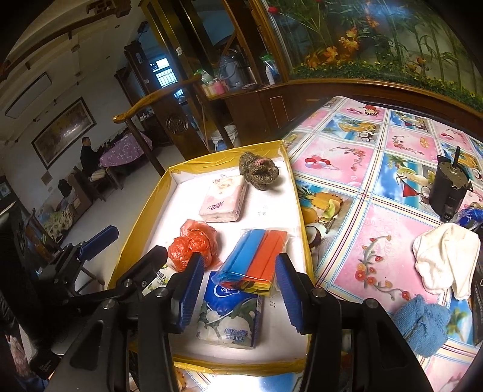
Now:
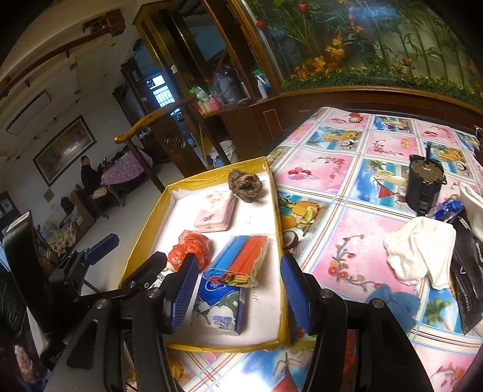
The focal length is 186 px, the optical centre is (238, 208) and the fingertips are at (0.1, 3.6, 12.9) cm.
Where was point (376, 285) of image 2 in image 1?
[403, 293]
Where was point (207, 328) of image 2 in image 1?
[218, 342]
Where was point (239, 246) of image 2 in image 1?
[256, 244]
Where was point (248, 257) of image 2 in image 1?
[269, 258]
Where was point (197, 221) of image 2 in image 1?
[202, 209]
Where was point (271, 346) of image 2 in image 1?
[300, 369]
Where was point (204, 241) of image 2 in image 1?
[211, 234]
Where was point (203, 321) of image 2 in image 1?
[213, 334]
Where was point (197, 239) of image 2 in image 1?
[203, 232]
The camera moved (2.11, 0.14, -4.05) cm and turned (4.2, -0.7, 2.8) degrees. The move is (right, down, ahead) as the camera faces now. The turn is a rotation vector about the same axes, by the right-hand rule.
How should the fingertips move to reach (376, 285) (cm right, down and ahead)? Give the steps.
Same point in image 1: (403, 293)
Lens distortion: too large to triangulate
Depth: about 14.6 cm
Right of the camera: about 14.9 cm
Down from the camera: about 8.3 cm
Offset = (right, down, depth) - fingertips = (14.9, 8.3, 14.6) - (0.1, 3.6, 12.9) = (14.8, 4.7, 1.7) cm
Would the fingertips close on that exact spot? no
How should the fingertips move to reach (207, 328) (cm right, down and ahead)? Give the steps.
Same point in image 1: (218, 342)
Lens distortion: too large to triangulate
Depth: about 15.9 cm
Right of the camera: about -3.1 cm
Down from the camera: about 12.3 cm
Offset = (right, down, depth) - fingertips = (-3.1, 12.3, 15.9) - (0.1, 3.6, 12.9) = (-3.2, 8.7, 3.0) cm
Would the fingertips close on that exact spot? no
